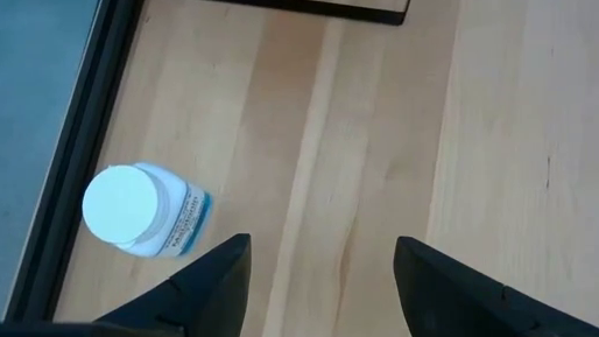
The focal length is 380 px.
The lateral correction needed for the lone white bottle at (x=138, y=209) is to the left.
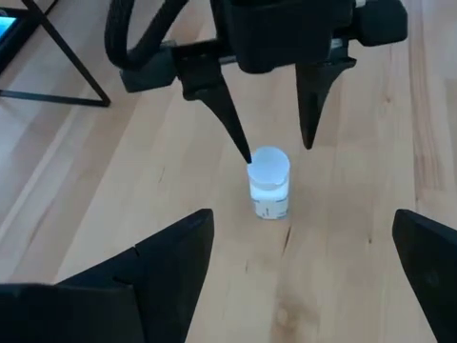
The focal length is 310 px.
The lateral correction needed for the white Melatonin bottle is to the left.
